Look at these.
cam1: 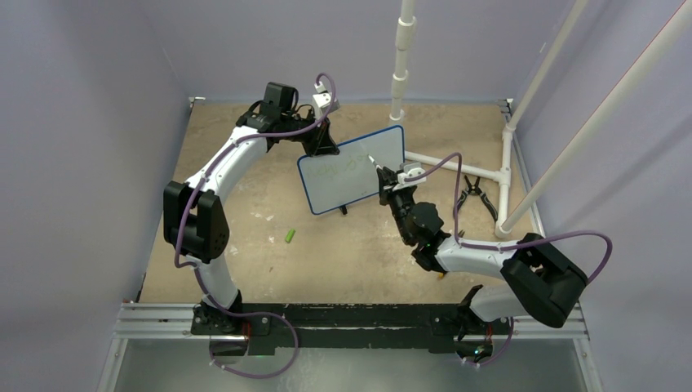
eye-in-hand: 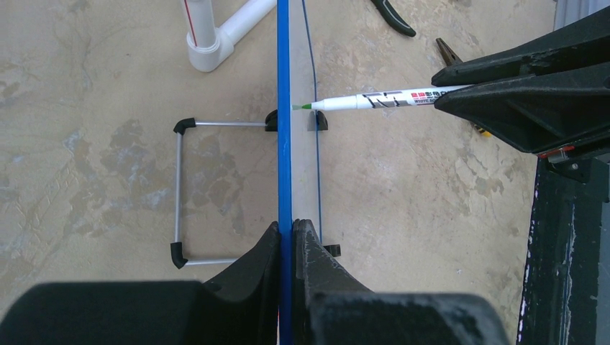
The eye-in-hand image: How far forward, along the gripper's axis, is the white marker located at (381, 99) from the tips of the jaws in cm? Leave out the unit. 8.2
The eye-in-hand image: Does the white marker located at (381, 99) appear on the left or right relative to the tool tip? right
